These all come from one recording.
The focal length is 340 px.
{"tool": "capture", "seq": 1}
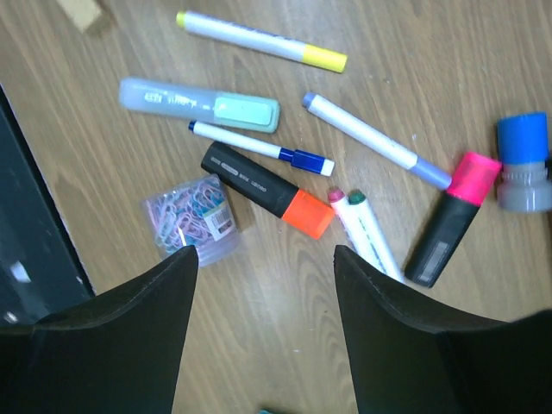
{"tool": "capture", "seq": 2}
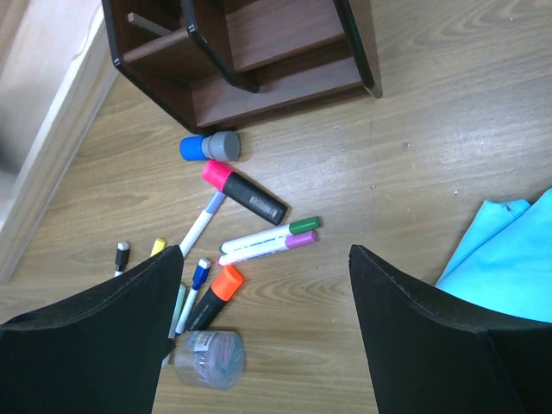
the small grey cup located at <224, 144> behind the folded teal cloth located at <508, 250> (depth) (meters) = 0.096
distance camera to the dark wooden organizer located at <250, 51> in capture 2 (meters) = 0.267
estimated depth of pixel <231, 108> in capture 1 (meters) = 0.237
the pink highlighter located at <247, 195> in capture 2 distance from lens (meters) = 0.361
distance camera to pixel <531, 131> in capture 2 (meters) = 0.264
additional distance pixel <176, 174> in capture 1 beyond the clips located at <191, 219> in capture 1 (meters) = 0.042
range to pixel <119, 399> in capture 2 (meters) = 0.090
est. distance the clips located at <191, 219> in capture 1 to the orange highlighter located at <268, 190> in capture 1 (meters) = 0.059
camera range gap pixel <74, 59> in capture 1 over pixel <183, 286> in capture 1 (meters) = 0.129
